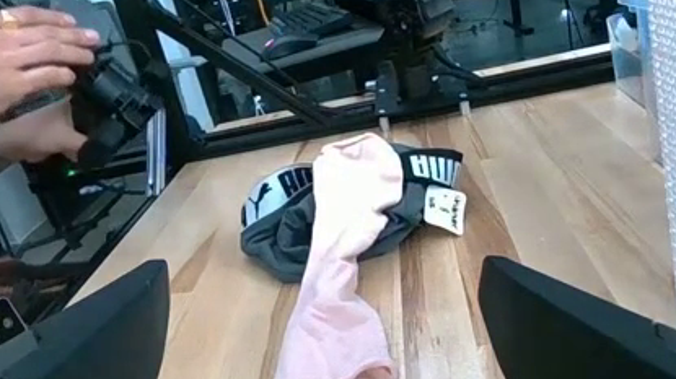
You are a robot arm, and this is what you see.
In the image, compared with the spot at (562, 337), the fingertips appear higher.
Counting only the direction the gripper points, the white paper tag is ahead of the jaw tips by 33.0 cm.
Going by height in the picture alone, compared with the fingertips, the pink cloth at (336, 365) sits lower.
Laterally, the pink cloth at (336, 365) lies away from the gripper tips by 2.4 cm right.
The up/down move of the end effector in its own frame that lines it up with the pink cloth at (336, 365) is 16.1 cm down.
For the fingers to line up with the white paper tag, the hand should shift 13.1 cm right.
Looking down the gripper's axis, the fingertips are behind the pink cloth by 17.3 cm.
